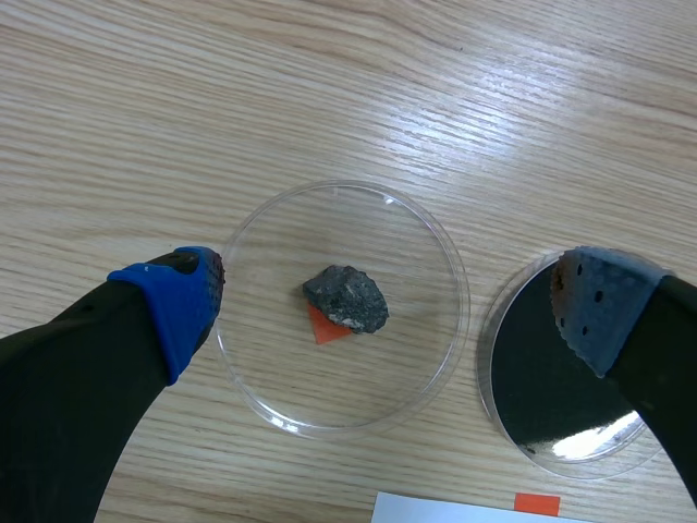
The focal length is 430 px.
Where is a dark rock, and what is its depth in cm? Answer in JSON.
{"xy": [346, 296], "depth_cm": 15.3}
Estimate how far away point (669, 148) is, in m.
0.18
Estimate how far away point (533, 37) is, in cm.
17.4
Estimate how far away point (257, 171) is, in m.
0.16
